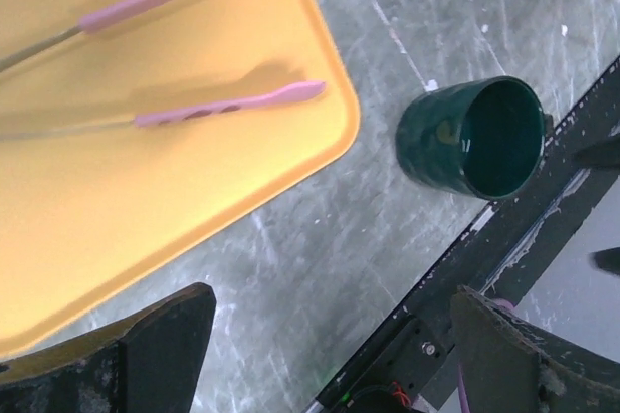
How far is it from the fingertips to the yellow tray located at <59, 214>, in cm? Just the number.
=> 21.3
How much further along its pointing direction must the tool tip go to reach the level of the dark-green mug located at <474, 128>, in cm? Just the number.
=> 23.9
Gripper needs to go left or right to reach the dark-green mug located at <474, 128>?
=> right
